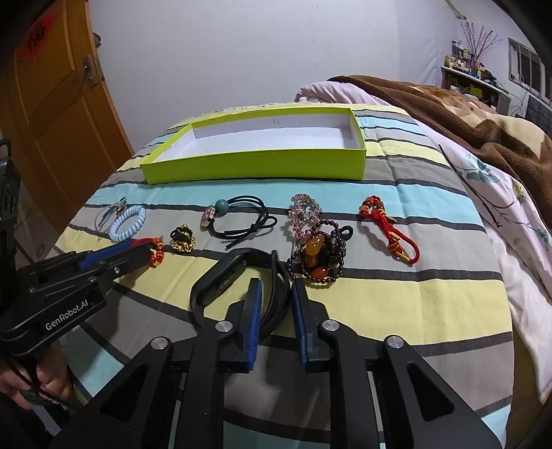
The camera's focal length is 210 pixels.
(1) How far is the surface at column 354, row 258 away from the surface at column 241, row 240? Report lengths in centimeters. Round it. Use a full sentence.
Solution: The distance from the surface at column 354, row 258 to the surface at column 241, row 240 is 9 cm.
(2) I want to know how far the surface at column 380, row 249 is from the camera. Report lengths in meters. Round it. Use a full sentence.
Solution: Along the camera's viewing axis, the surface at column 380, row 249 is 0.14 m out.
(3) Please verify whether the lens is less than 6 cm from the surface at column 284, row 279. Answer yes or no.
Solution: No
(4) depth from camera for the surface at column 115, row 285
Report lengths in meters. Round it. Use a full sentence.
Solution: The surface at column 115, row 285 has a depth from the camera of 0.15 m.
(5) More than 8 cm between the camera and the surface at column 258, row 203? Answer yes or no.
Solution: Yes
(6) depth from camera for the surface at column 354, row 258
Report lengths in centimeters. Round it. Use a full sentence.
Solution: Measured from the camera, the surface at column 354, row 258 is 14 cm away.
